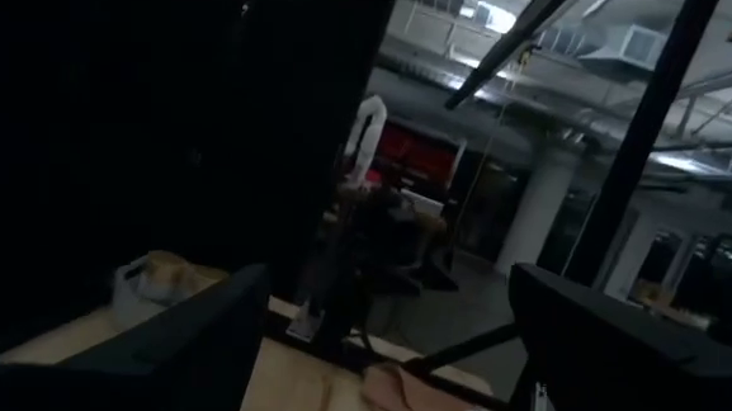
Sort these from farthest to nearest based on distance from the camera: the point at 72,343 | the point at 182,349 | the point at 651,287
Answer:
the point at 651,287 > the point at 72,343 > the point at 182,349

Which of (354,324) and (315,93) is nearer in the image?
(354,324)

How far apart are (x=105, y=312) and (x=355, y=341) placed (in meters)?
0.444

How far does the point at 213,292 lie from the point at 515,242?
5.260 metres

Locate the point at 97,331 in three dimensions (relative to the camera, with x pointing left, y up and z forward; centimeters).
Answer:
(39.3, -18.4, 58.3)

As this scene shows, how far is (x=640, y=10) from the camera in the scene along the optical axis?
333.2 cm

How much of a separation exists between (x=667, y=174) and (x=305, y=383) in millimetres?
5561

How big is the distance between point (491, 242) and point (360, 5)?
397.5cm

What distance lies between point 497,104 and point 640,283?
2698 millimetres

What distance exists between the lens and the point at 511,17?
145.68 inches

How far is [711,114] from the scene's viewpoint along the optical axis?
13.403 feet

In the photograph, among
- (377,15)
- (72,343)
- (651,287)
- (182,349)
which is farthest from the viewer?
(651,287)

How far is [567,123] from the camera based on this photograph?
4.865m

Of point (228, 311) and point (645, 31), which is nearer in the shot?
point (228, 311)

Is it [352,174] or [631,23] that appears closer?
[352,174]

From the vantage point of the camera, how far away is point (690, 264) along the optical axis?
481.4 centimetres

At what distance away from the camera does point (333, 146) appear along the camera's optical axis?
1.464 m

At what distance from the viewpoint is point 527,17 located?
322.4 centimetres

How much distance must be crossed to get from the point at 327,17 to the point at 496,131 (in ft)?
12.725

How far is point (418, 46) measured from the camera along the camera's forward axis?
4.329 m

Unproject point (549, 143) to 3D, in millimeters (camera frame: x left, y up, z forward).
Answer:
(-2169, 725, 4890)

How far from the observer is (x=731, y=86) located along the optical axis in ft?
11.234

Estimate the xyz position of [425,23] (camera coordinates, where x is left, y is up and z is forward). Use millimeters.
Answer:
(-610, 1862, 4237)
